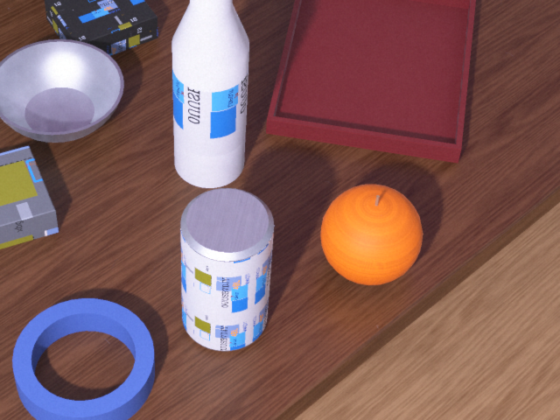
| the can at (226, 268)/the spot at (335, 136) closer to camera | The can at (226, 268). |
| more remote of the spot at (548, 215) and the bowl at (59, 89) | The spot at (548, 215). |
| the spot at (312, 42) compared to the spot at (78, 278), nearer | The spot at (78, 278). |
